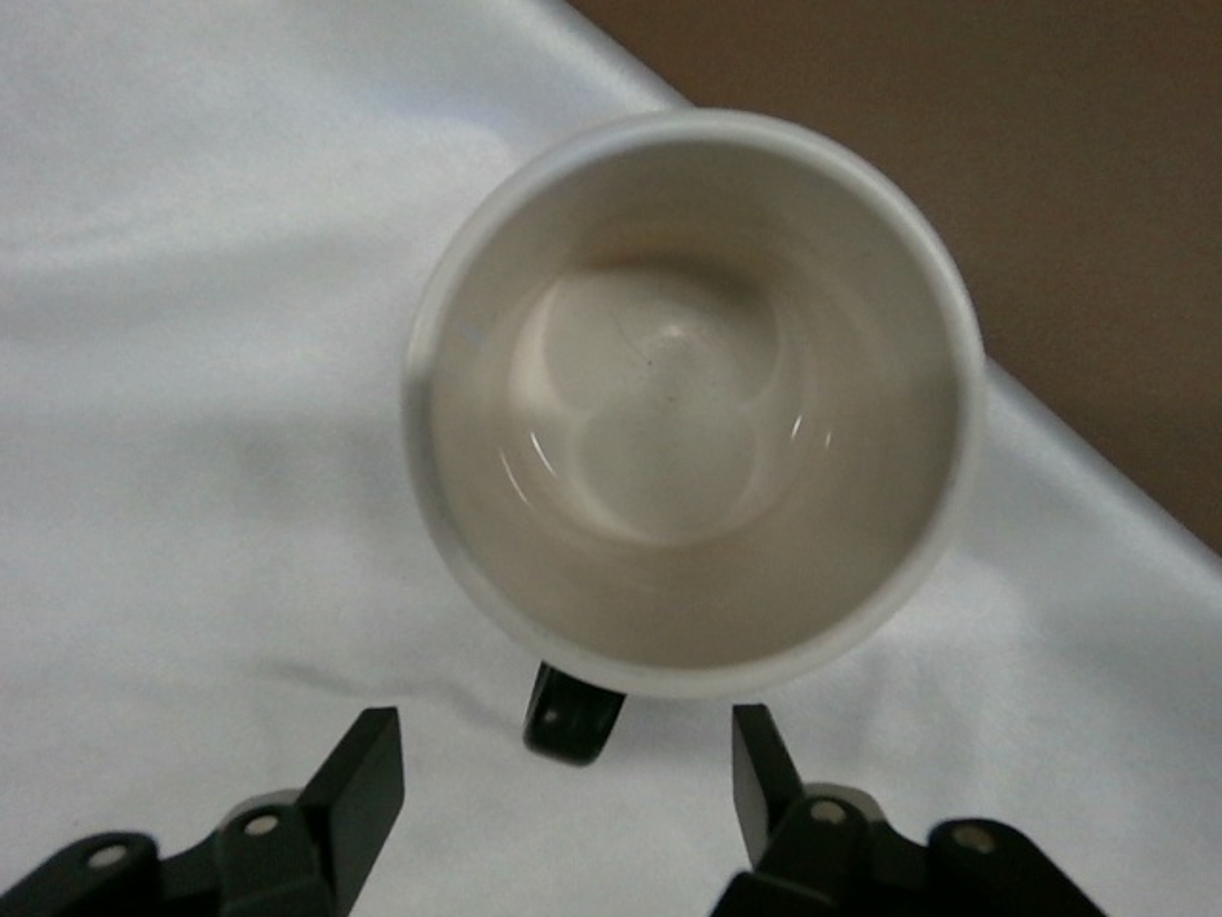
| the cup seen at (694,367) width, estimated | 13.8 cm. |
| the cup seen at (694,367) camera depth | 19.4 cm. |
